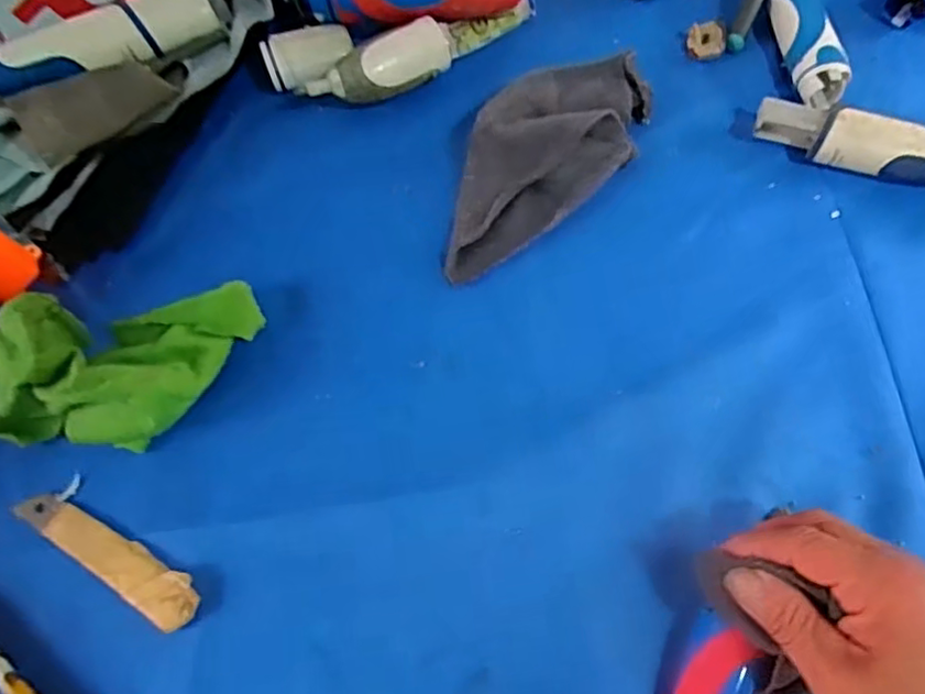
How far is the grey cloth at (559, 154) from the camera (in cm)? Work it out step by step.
Edges: (442, 267), (650, 94)
True span: about 16.5 cm
Apparent span = sqrt((650 - 442)^2 + (267 - 94)^2) = 271 px
Focal length: about 650 px
Depth = focal length * true span / apparent span = 650 * 16.5 / 271 = 39.6 cm
